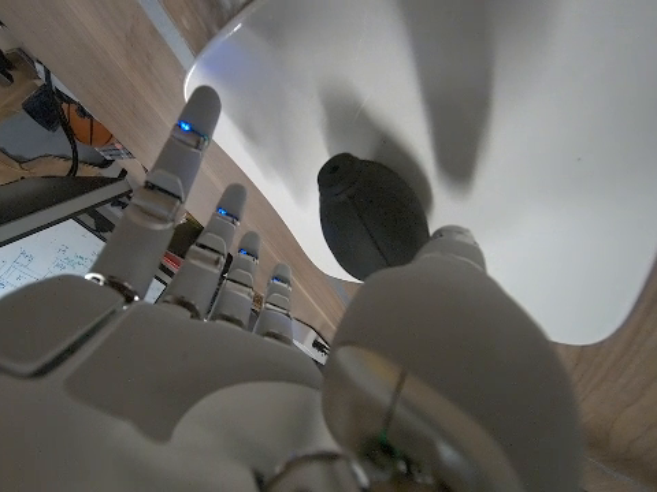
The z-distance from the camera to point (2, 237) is 363 mm.
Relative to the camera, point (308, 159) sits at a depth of 175 mm.
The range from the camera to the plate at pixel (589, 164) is 110 mm.
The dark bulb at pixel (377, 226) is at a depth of 126 mm.
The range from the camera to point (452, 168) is 137 mm.
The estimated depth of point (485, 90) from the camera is 106 mm.
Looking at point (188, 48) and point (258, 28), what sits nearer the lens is point (258, 28).
